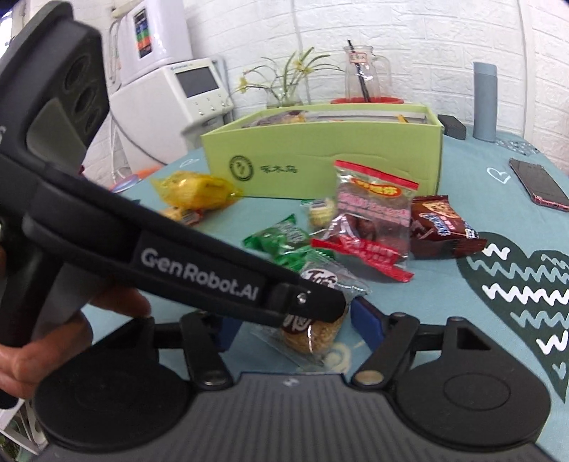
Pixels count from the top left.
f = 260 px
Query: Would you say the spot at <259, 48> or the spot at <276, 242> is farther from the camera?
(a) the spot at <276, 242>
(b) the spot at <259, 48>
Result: (b)
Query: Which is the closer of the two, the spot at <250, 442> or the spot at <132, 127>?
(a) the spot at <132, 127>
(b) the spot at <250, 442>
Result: (b)
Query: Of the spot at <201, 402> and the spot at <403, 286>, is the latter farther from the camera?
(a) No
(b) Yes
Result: (b)
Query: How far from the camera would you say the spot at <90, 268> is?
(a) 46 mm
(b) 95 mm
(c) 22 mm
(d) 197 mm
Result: (a)
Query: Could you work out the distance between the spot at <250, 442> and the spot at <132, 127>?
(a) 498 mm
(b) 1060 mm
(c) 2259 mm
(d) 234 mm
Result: (b)
